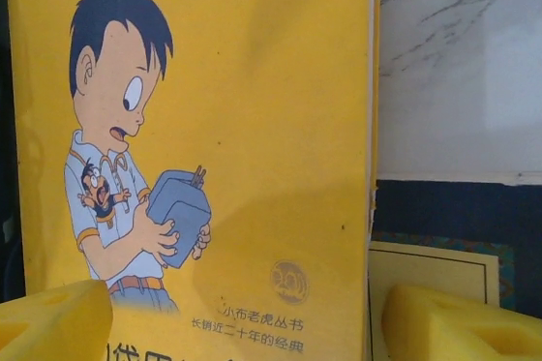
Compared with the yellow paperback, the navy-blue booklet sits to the right in the photo.
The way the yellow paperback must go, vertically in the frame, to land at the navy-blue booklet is down.
